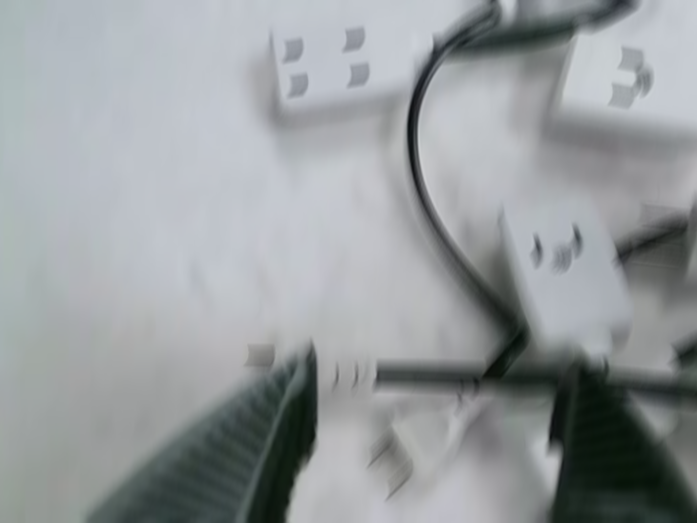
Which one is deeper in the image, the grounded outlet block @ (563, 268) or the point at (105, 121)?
The point at (105, 121).
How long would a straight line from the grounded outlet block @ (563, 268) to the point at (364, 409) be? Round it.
8 cm.
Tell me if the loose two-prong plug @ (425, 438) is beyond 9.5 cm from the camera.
Yes.
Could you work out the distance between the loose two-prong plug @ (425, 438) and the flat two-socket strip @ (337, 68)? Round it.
12 cm.
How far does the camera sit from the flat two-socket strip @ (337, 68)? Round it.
20 cm.
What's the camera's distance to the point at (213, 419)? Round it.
10 cm.
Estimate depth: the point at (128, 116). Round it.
21 cm.
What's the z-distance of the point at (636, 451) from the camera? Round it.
10 cm.
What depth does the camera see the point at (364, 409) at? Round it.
21 cm.
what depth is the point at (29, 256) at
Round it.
22 cm.
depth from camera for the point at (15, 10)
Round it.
22 cm.
